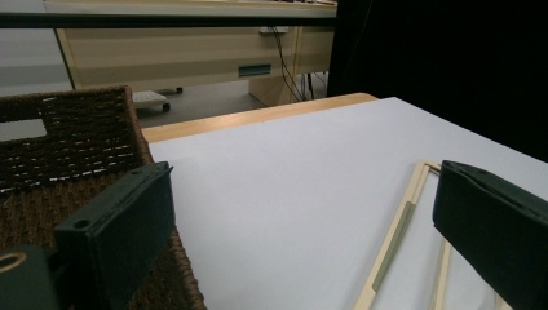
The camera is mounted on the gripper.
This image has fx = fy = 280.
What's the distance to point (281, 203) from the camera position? 359 millimetres
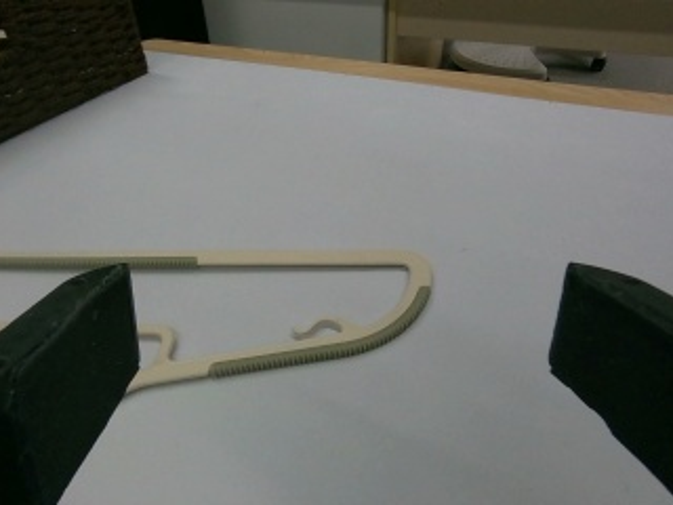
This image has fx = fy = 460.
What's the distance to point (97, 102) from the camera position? 470 millimetres
